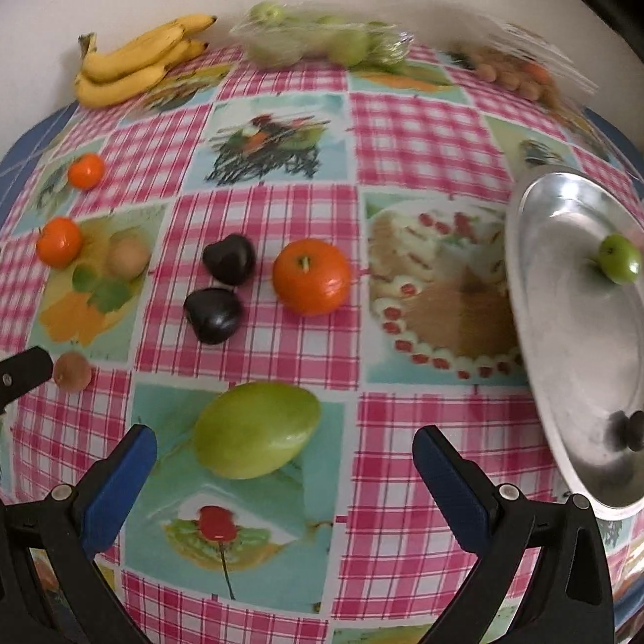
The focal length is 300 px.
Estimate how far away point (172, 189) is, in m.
0.188
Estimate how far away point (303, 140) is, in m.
0.182
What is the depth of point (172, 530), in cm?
12.8
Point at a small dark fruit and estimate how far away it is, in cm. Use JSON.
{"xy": [213, 311], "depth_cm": 13.4}
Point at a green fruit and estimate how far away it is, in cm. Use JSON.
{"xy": [254, 428], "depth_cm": 10.9}
